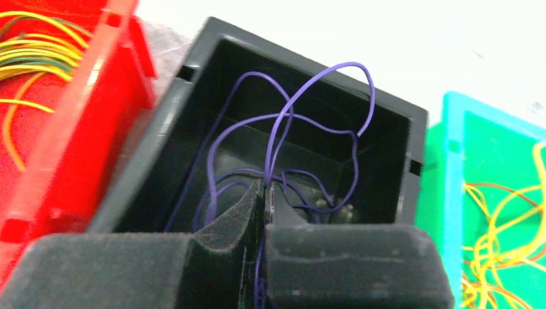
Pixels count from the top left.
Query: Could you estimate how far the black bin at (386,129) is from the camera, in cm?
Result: 15.0
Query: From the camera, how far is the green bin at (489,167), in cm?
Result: 19.0
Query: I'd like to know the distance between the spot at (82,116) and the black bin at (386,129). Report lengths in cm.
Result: 14.0
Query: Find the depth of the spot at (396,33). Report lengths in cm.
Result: 27.2
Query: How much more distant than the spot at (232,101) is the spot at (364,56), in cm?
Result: 8.2
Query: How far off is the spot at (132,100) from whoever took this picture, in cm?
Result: 16.1
